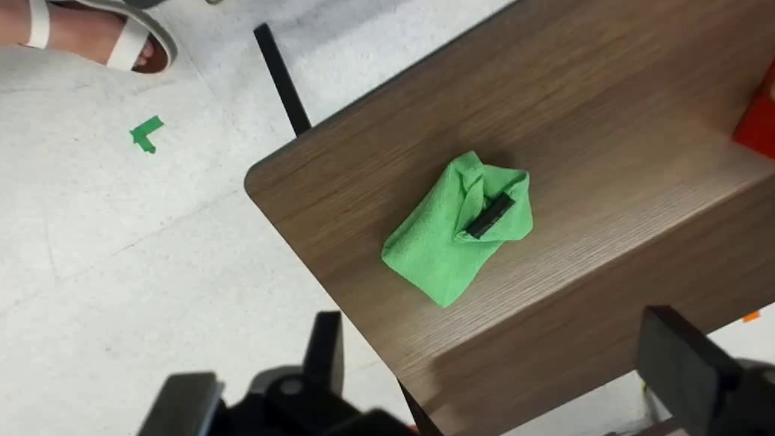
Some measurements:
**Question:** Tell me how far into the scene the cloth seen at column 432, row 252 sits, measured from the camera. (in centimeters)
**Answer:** 55.4

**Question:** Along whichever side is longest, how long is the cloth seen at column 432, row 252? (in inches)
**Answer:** 6.0

